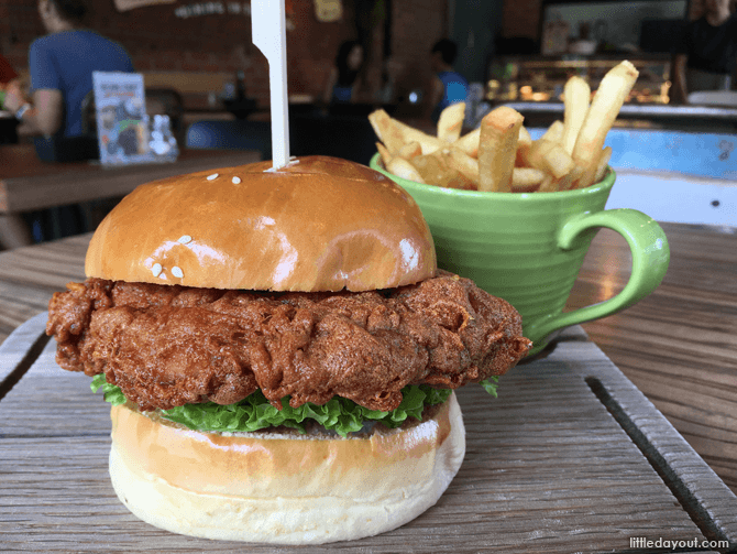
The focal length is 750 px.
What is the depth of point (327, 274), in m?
0.244
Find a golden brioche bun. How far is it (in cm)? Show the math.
Location: (282, 477)
Endpoints: (113, 480), (457, 470)
Apparent span = √((457 - 113)² + (480 - 470)²) = 344 px
Real span ≈ 11.3 cm
Distance = focal length · real span / apparent span = 750 · 11.3 / 344 = 24.6 cm
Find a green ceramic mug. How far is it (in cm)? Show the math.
Location: (537, 247)
Endpoints: (370, 163), (664, 273)
Apparent span = √((664 - 370)² + (273 - 163)²) = 314 px
Real span ≈ 12.8 cm
Distance = focal length · real span / apparent span = 750 · 12.8 / 314 = 30.6 cm
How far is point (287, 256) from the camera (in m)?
0.240
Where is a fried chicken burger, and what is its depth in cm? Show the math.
Location: (281, 351)
Endpoints: (53, 302), (492, 384)
Apparent span = √((492 - 53)² + (384 - 302)²) = 447 px
Real span ≈ 14.7 cm
Distance = focal length · real span / apparent span = 750 · 14.7 / 447 = 24.7 cm
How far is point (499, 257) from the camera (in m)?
0.305
